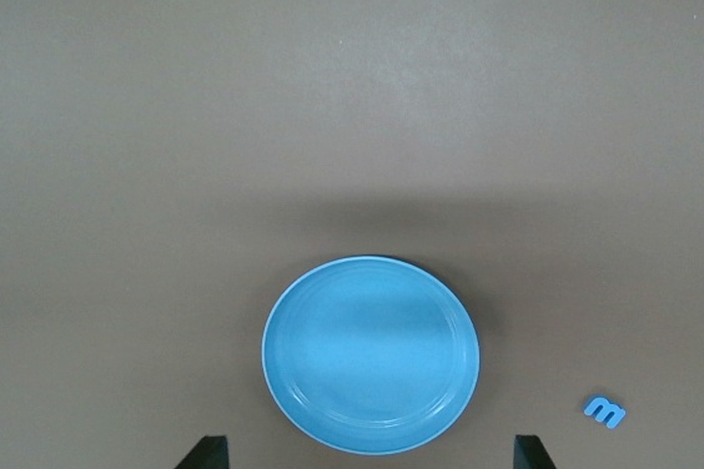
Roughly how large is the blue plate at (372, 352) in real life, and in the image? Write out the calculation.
True size ≈ 19.7 cm
Edges: (262, 355), (478, 355)
Size in the image = 478 - 262 = 216 px
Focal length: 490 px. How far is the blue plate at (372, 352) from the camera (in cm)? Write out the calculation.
Distance from the camera = focal length · true size / size in the image = 490 · 19.7 / 216 = 44.7 cm
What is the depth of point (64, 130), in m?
0.42
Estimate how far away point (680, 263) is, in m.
0.43
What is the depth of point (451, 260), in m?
0.44
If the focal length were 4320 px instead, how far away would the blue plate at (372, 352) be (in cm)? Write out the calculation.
Distance from the camera = focal length · true size / size in the image = 4320 · 19.7 / 216 = 394.0 cm
